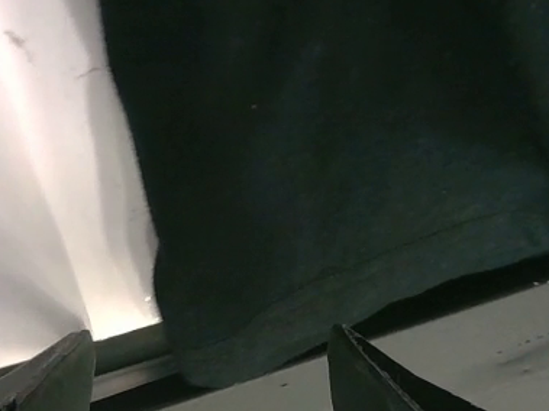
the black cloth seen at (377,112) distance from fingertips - 74 millimetres.
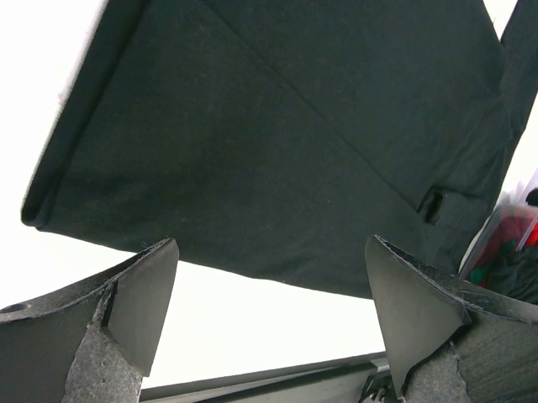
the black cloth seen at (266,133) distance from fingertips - 133 millimetres.
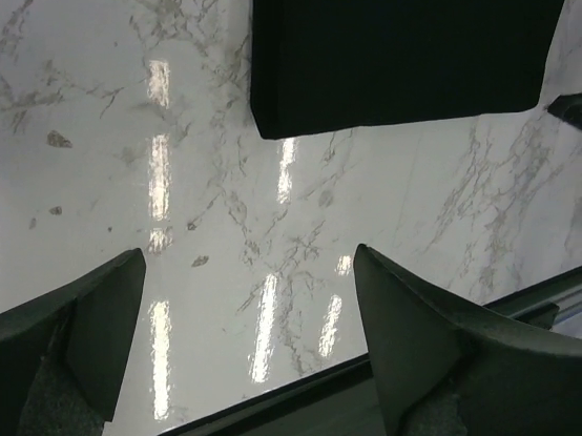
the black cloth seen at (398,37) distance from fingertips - 173 millimetres.
